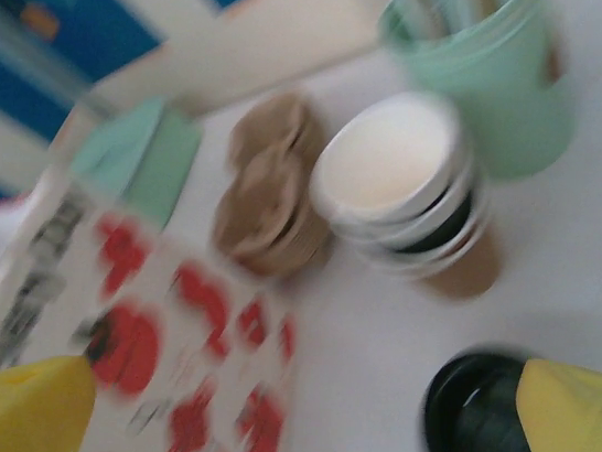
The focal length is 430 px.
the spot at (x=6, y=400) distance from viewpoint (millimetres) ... 71
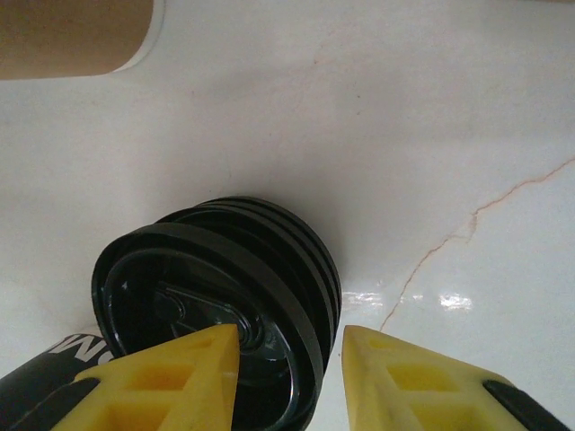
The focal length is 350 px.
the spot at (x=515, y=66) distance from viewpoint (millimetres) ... 128
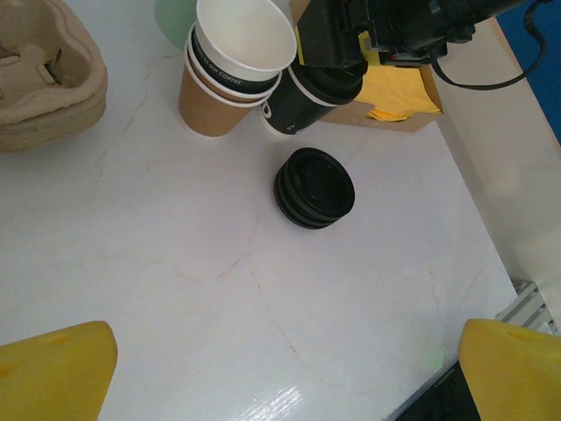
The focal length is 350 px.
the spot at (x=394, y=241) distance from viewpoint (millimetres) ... 474
